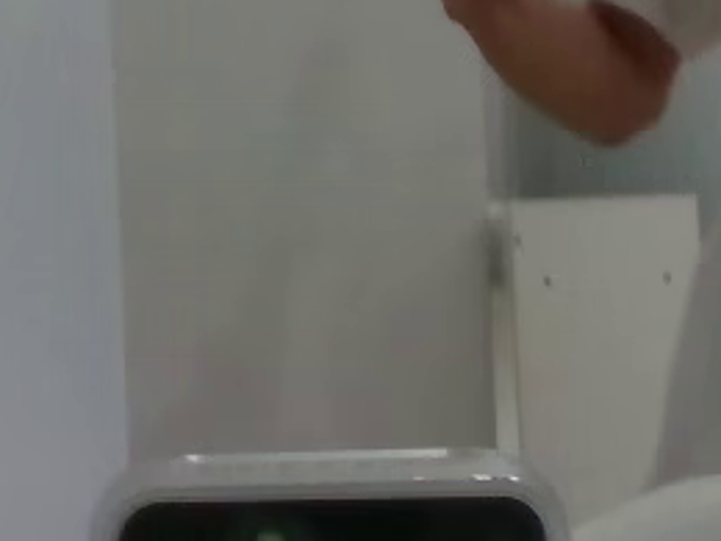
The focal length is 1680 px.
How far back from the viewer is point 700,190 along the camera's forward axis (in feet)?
5.990

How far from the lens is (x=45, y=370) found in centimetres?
77.4

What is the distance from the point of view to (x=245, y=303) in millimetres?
1710

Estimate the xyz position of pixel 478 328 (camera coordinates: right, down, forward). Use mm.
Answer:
(122, 60, 1785)

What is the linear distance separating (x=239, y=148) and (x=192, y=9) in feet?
0.506

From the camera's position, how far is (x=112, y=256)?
0.785 metres

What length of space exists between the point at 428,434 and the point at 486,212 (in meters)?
0.242

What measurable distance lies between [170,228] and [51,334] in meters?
0.931

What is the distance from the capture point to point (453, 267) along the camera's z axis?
5.822 ft

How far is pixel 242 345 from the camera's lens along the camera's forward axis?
5.583ft

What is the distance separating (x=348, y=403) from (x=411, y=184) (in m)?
0.237

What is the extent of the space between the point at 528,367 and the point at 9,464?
106.7cm

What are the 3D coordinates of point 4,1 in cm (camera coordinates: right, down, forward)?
(-16.5, -12.5, 77.1)

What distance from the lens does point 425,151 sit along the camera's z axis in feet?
5.809

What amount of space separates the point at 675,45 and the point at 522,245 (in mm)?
707

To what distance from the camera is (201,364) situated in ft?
5.533

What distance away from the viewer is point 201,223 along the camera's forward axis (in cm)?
171.0

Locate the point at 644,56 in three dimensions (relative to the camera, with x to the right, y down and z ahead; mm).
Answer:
(179, -136, 1090)
